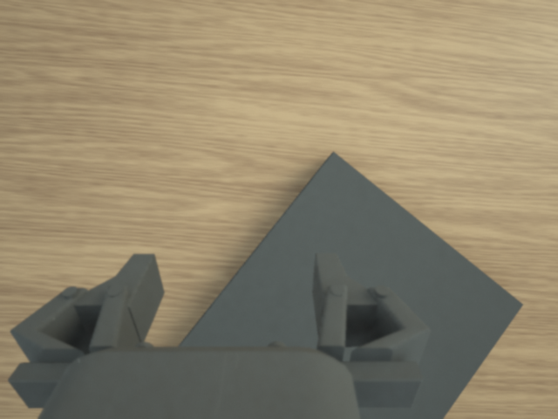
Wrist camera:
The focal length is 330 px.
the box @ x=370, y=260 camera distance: 25.7 cm
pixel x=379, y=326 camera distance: 11.0 cm
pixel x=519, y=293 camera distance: 28.3 cm
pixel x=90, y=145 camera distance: 26.8 cm
